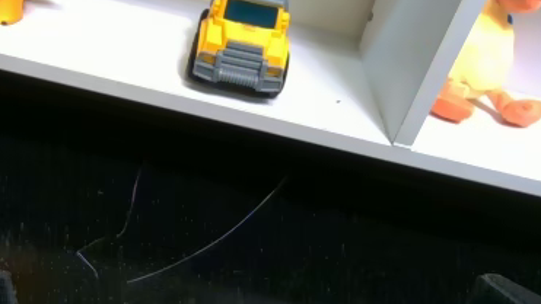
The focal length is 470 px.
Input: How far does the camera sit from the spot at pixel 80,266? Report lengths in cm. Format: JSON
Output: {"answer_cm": 27.5}
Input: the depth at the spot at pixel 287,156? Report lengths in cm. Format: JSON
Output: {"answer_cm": 44.0}
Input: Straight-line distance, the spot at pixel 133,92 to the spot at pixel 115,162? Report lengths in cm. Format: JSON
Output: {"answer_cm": 9.6}
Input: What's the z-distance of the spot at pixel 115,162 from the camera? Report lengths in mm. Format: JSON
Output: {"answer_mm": 368}
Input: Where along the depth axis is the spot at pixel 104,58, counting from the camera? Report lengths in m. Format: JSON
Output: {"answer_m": 0.307}
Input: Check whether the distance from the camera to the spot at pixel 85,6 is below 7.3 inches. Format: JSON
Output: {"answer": false}
